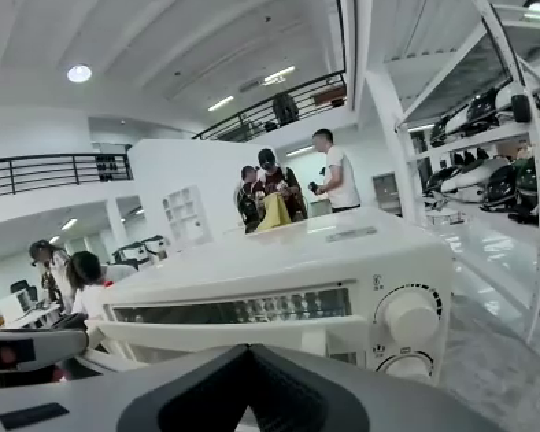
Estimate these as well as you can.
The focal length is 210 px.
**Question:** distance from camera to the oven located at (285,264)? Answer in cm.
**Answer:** 16.7

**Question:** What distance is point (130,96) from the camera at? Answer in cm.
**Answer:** 473.6

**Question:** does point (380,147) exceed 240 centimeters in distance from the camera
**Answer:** yep

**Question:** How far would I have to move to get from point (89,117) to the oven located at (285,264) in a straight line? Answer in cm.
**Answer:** 638.8

